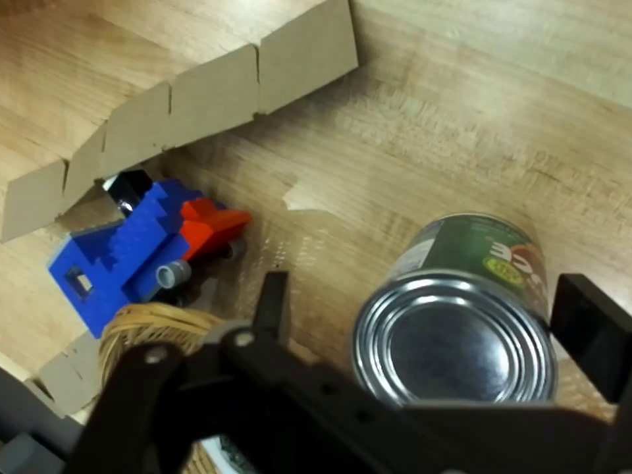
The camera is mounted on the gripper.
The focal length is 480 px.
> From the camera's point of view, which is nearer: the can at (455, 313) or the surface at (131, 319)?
can at (455, 313)
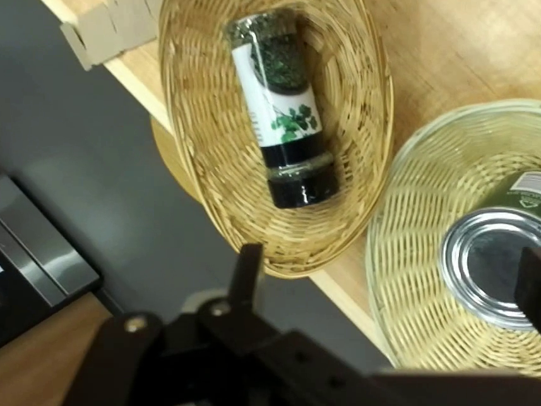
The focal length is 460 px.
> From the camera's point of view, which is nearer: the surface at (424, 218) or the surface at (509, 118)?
surface at (509, 118)
